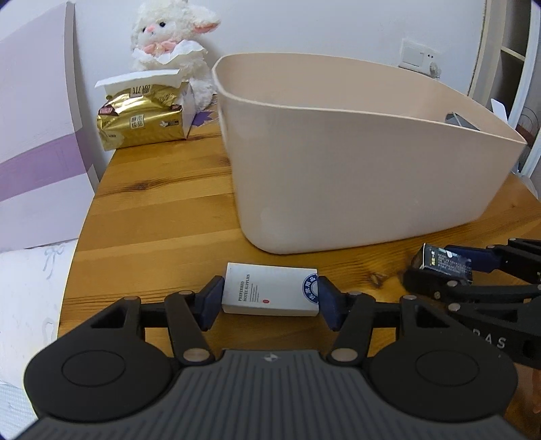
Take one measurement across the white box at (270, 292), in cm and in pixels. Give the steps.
Actual size ≈ 2.9 cm
Endpoints: (269, 315), (273, 266)
Size in the image = √((273 - 269)² + (315 - 266)²) = 49 px
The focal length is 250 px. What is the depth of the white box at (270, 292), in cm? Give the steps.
Depth = focal length · actual size / size in the image = 250 · 2.9 / 49 = 14.8 cm
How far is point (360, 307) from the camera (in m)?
0.088
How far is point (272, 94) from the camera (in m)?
0.270
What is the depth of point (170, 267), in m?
0.181
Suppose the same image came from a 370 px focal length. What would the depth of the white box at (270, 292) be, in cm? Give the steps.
Depth = focal length · actual size / size in the image = 370 · 2.9 / 49 = 21.9 cm
